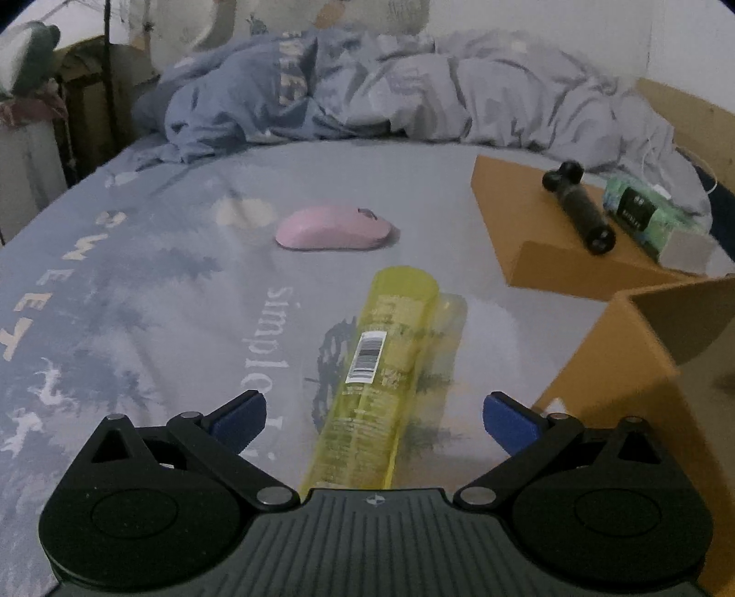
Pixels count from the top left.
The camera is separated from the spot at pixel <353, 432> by 14.8 centimetres.
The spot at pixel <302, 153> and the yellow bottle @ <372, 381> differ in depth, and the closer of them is the yellow bottle @ <372, 381>.
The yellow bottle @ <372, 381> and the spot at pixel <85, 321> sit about 26.2 centimetres from each other.
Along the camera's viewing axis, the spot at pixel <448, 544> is 4.7 centimetres out.
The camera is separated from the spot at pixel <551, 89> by 64.6 centimetres.
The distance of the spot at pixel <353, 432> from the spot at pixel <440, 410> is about 6.2 centimetres.
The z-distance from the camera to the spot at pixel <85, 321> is 21.9 centimetres.
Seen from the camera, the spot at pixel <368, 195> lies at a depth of 40.6 centimetres.
